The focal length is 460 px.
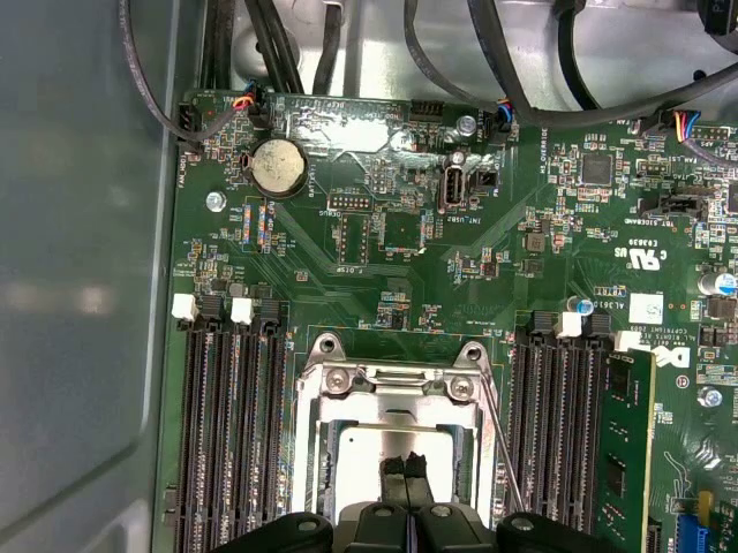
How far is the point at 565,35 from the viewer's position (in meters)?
0.182

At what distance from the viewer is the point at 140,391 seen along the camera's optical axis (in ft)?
0.536

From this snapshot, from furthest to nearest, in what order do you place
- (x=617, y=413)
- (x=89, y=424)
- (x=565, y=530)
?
(x=617, y=413) > (x=89, y=424) > (x=565, y=530)

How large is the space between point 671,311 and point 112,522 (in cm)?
21.5

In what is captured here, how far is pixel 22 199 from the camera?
10.3 centimetres

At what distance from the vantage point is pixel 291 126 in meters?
0.176

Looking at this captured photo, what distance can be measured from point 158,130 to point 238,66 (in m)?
0.051

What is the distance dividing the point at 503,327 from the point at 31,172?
0.506ft

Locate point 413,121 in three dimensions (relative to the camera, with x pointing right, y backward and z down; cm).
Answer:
(1.8, -17.7, -6.3)

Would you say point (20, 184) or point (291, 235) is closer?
point (20, 184)

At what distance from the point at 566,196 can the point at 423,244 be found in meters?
0.059

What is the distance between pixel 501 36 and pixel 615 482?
150 millimetres

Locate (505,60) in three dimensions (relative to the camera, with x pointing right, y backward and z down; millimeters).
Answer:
(41, -133, -65)

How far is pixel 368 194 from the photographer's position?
0.577 feet

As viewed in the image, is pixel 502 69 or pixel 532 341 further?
pixel 532 341

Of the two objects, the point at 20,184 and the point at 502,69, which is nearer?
the point at 20,184

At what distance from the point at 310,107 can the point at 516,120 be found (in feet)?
0.261

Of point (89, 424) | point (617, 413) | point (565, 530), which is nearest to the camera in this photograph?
point (565, 530)

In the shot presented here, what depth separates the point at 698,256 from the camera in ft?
0.577

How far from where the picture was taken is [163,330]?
0.564 feet

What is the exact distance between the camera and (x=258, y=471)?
0.172 m

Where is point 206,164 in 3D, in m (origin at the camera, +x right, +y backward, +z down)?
(-0.062, -0.176, -0.046)

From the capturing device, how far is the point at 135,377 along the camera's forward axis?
15.9 centimetres
